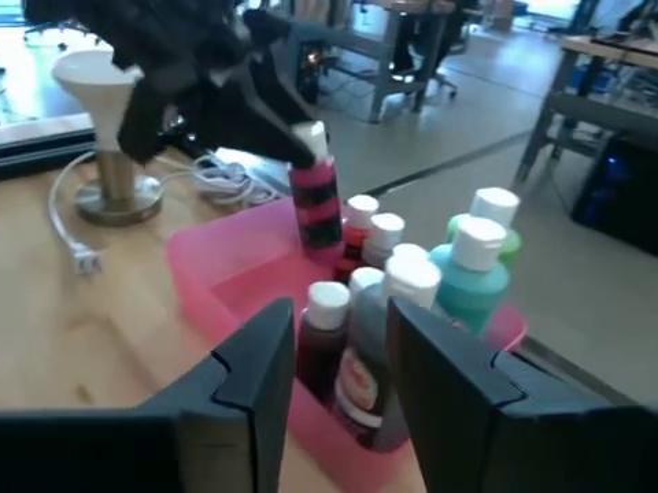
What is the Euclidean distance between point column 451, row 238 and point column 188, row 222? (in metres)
0.324
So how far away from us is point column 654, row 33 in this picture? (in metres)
2.579
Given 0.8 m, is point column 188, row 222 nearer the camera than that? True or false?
true
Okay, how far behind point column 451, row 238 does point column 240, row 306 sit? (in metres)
0.101
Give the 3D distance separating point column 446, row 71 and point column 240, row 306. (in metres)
4.993
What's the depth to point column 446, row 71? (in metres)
4.819
